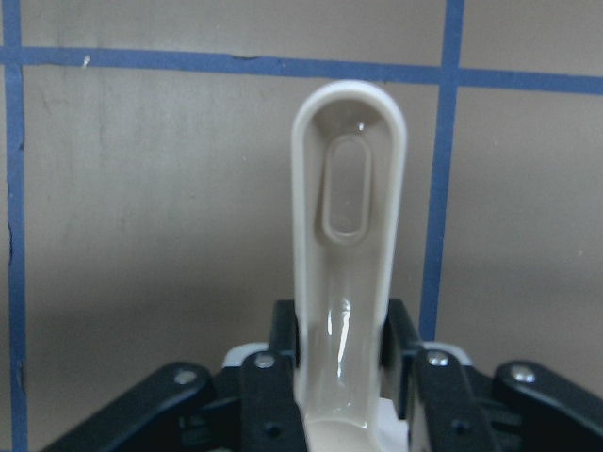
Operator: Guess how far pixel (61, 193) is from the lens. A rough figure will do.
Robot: 24 cm
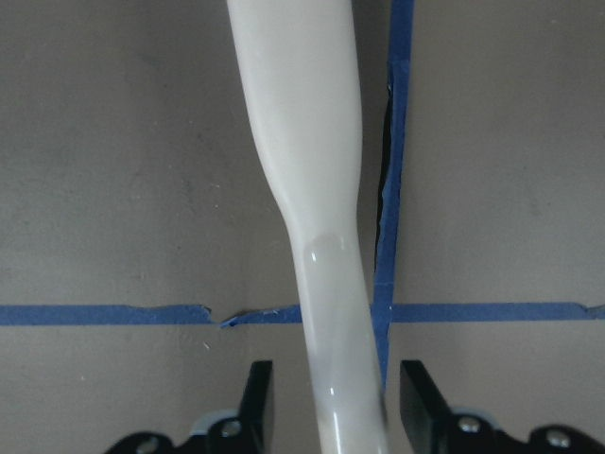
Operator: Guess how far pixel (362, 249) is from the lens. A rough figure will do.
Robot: 21 cm
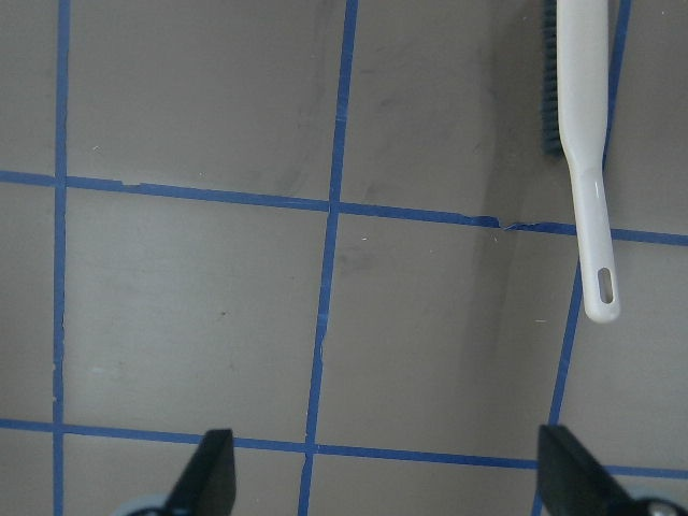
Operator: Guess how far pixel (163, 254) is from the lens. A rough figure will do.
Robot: 46 cm
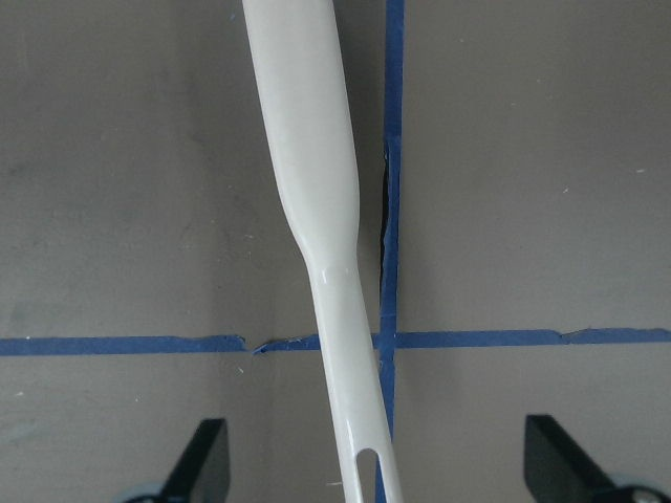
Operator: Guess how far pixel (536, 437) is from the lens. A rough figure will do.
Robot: 14 cm
